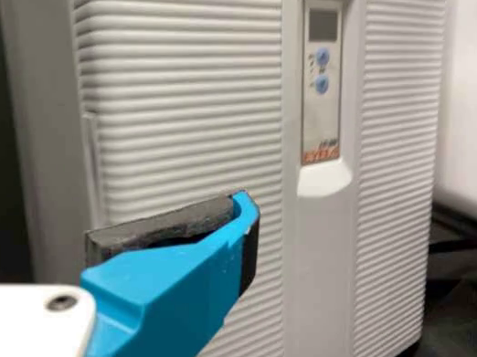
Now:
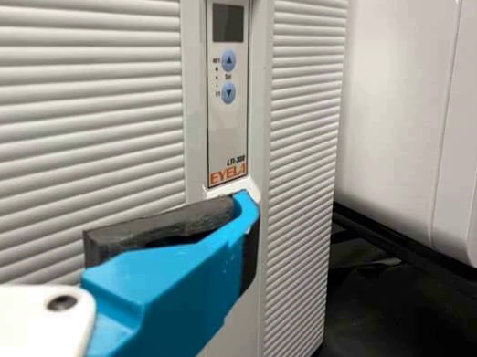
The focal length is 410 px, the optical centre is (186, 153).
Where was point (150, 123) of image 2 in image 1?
[253, 107]
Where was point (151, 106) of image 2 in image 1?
[254, 93]
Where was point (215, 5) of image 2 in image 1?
[311, 11]
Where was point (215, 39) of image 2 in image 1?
[311, 39]
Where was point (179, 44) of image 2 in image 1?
[280, 44]
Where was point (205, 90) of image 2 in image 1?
[300, 82]
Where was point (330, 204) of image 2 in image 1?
[428, 198]
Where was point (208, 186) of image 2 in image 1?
[301, 164]
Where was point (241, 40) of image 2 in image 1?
[335, 40]
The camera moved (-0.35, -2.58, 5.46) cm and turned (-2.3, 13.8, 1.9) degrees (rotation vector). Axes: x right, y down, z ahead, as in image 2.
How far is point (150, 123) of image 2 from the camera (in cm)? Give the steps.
Match in image 1: (253, 107)
Lens distortion: small
Corrected for the turn = (253, 107) rotated by (2.3, -13.8, -1.9) degrees = (152, 90)
Shift in y = 90 - 123 = -33 px
Pixels from centre = 90 - 153 = -63 px
Depth = (focal length * move down - pixels from centre * move ahead) / shift = (410 * (-2.58) - (-63) * 5.46) / (-33) = (-1057.8 - (-343.98)) / (-33) = -713.82 / (-33) = 21.6 cm
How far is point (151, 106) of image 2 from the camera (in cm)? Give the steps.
Match in image 1: (254, 93)
Lens distortion: small
Corrected for the turn = (254, 93) rotated by (2.3, -13.8, -1.9) degrees = (152, 76)
Shift in y = 76 - 106 = -30 px
Pixels from centre = 76 - 153 = -77 px
Depth = (focal length * move down - pixels from centre * move ahead) / shift = (410 * (-2.58) - (-77) * 5.46) / (-30) = (-1057.8 - (-420.42)) / (-30) = -637.38 / (-30) = 21.2 cm
